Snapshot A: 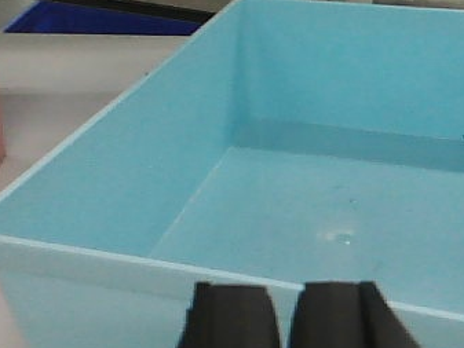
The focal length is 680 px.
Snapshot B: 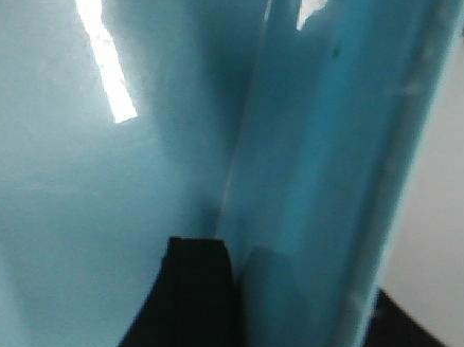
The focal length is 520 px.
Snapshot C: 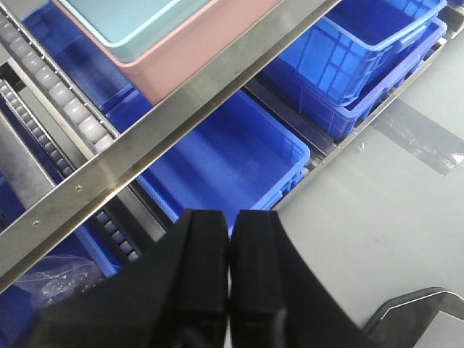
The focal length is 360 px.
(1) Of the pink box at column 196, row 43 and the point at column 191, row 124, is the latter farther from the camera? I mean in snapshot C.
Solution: Yep
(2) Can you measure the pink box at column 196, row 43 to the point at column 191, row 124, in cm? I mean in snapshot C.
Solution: 13 cm
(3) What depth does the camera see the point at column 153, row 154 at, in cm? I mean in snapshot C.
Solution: 47 cm
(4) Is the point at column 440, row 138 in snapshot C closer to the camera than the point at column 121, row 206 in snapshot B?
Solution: Nope
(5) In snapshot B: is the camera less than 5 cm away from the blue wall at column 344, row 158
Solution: Nope
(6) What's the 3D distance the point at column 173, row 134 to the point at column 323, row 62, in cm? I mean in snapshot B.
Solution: 8 cm
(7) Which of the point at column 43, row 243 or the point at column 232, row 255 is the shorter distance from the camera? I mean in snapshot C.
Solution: The point at column 232, row 255
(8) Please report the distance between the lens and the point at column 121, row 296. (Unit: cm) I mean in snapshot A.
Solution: 28 cm
